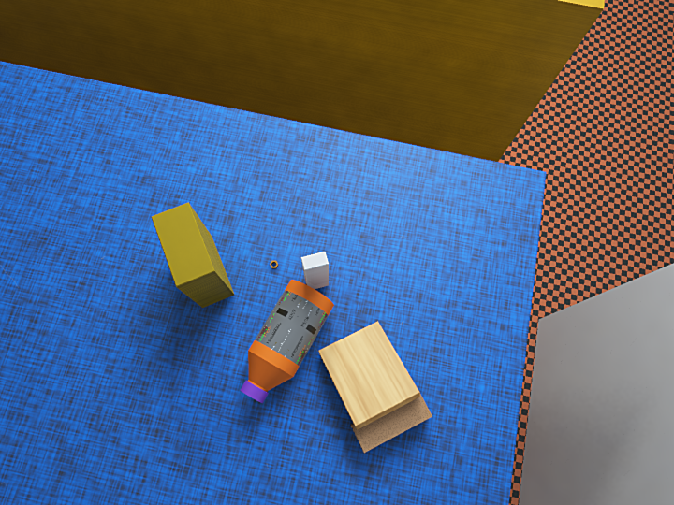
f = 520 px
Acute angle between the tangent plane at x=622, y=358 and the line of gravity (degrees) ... 0 degrees
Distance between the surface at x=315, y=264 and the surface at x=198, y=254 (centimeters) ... 12 cm
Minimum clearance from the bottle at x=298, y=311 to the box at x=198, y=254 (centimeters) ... 6 cm
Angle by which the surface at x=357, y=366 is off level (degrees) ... 18 degrees
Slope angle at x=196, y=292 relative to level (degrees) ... 90 degrees
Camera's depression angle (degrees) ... 73 degrees
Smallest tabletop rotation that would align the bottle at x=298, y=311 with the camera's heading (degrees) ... 26 degrees
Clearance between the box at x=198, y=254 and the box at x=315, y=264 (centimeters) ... 9 cm
